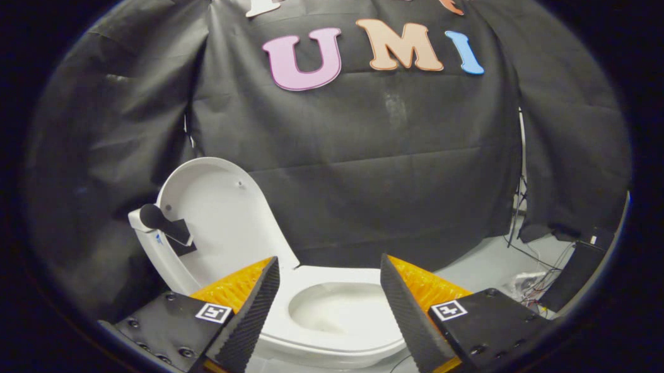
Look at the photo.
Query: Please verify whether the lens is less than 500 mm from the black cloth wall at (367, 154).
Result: nope
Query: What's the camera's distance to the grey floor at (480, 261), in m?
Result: 0.784 m
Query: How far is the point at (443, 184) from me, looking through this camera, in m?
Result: 0.728 m
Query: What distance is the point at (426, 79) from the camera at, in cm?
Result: 63.1 cm
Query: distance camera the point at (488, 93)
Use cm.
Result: 64.0 cm
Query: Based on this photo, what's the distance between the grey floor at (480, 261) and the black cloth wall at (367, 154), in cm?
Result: 85.7 cm
